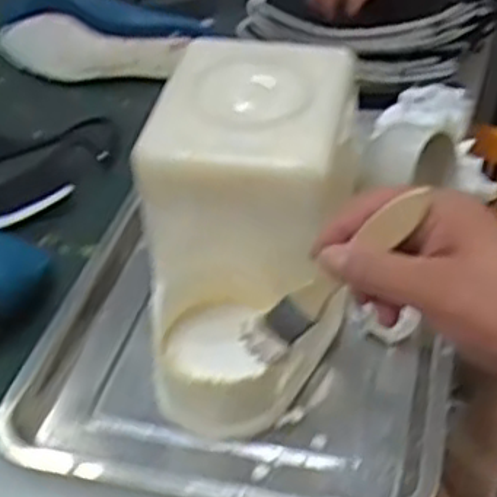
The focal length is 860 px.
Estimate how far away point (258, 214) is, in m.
0.530
